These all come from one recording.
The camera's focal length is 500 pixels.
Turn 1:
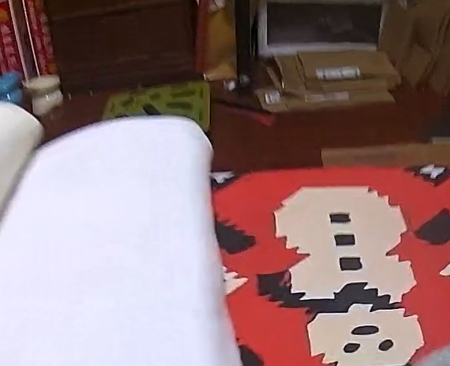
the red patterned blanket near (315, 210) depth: 0.28 m
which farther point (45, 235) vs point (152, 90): point (152, 90)
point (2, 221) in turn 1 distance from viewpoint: 0.23 m
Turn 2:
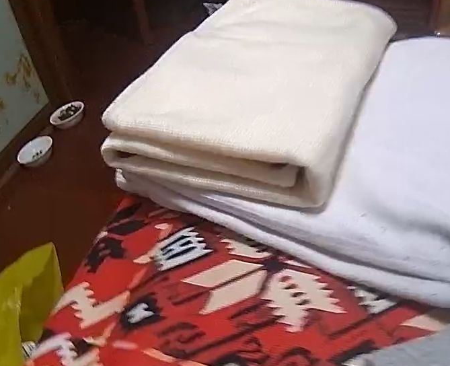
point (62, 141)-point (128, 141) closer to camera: point (128, 141)
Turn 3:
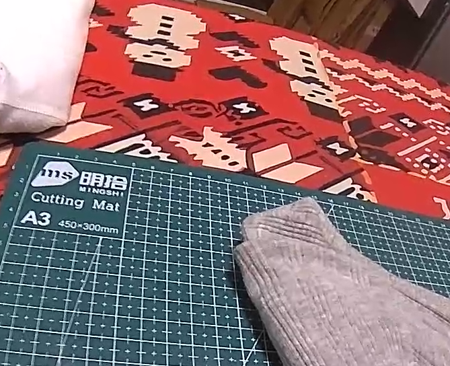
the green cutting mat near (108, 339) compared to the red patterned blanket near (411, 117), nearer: the green cutting mat
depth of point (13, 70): 0.25 m
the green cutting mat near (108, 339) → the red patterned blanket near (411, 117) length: 0.34 m
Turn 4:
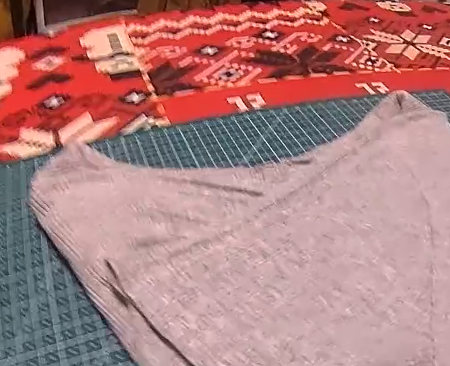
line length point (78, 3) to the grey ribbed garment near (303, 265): 1.95 m
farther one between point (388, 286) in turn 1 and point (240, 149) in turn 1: point (240, 149) in turn 1
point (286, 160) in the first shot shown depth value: 1.21 m
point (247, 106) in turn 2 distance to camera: 0.30 m
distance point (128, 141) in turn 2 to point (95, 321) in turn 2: 0.11 m
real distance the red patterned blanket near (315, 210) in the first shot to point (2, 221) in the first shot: 0.17 m
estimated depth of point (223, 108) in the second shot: 0.30 m
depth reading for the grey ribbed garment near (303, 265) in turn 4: 0.23 m
